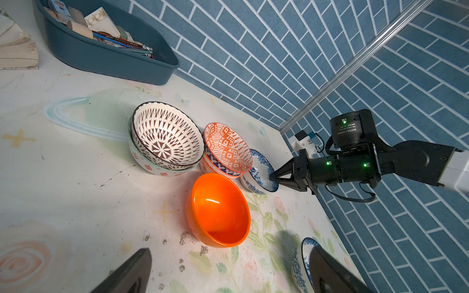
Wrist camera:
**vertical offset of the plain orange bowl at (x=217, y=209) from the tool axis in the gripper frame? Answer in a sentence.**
Move 12.5 cm down.

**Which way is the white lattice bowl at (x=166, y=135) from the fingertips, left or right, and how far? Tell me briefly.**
Maybe 11.3 cm left.

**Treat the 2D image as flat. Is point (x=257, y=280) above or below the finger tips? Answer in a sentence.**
In the 2D image, point (x=257, y=280) is below the finger tips.

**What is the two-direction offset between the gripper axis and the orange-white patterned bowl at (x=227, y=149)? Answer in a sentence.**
It's 0.5 cm left and 6.9 cm down.

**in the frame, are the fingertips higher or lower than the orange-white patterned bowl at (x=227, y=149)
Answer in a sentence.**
In the frame, the fingertips appear lower than the orange-white patterned bowl at (x=227, y=149).

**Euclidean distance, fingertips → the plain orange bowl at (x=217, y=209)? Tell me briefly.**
Looks like 20.6 cm.

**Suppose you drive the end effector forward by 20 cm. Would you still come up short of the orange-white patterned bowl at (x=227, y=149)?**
yes

